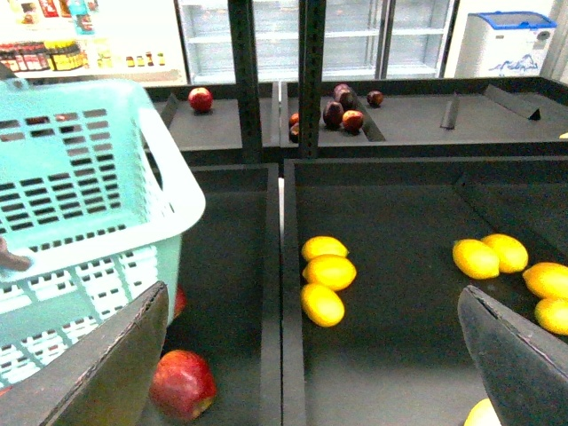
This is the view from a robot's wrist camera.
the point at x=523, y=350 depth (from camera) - 0.076 m
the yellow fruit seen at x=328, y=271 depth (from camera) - 0.613 m
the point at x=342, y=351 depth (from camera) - 0.526 m
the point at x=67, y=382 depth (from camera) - 0.063 m
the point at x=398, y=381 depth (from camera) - 0.487 m
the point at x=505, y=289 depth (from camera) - 0.627 m
